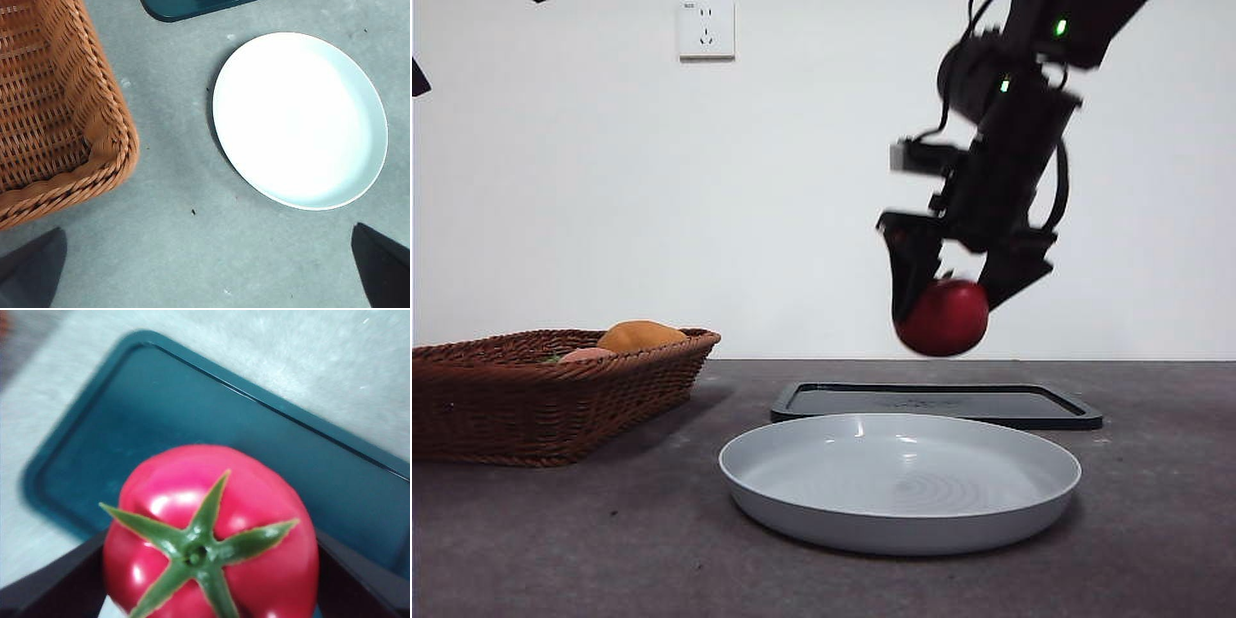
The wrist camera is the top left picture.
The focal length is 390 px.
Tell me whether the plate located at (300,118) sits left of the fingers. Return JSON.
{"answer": false}

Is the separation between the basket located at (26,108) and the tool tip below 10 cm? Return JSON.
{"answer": false}

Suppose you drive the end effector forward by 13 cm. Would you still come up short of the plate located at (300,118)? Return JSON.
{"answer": true}

